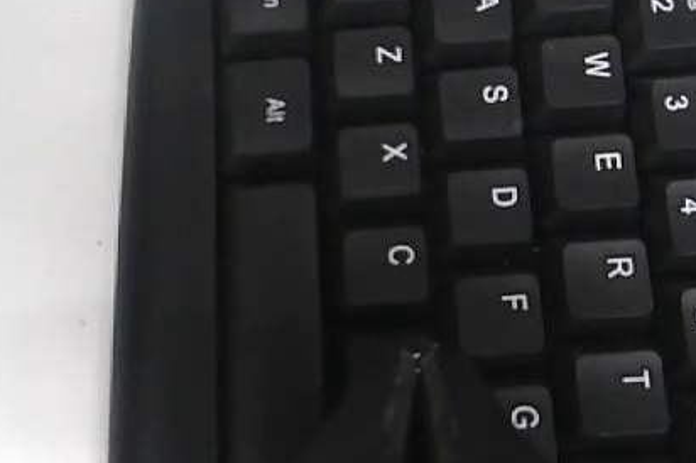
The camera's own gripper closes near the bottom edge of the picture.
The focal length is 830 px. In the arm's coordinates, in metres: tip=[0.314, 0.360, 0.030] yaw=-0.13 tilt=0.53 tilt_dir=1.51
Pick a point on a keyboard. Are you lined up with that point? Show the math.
Keyboard: at (548, 112)
Where the gripper would land: (416, 443)
Error right in the picture ≈ 0.023 m
Error up in the picture ≈ 0.057 m
Picture right, in the arm's axes = (cos(yaw), sin(yaw)) = (cos(-0.13), sin(-0.13)) = (0.992, -0.130)
Picture up, in the arm's axes = (-sin(yaw), cos(yaw)) = (0.130, 0.992)
Move = error right × picture right + error up × picture up = 0.023 × (0.992, -0.130) + 0.057 × (0.130, 0.992) = (0.030, 0.054) m
Goal = tip + move = (0.314, 0.360) + (0.030, 0.054) = (0.344, 0.414) m
Length of the move = √(0.030² + 0.054²) = 0.062 m
Lined up (within 0.02 m)? 0.062 ≥ 0.02, so no
